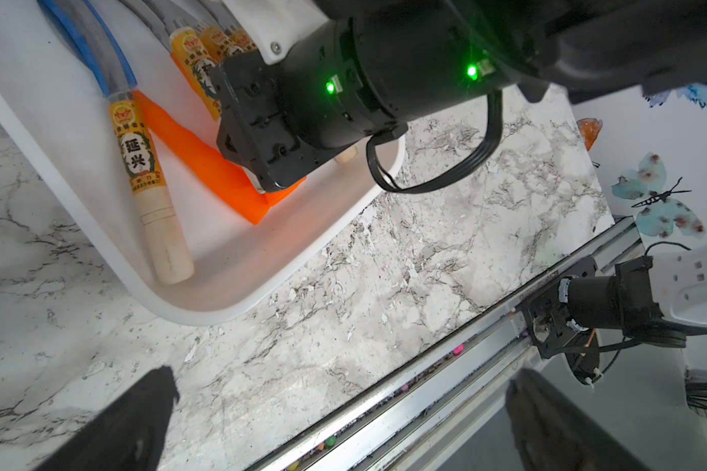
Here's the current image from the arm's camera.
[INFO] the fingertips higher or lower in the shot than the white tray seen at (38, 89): lower
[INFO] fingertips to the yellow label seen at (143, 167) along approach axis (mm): 164
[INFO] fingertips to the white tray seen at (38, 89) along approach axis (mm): 189
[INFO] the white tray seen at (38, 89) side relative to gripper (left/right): left
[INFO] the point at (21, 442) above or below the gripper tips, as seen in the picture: below
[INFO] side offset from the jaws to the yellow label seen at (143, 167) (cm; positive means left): 13.8
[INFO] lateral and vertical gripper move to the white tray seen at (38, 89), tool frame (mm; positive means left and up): (214, 37)
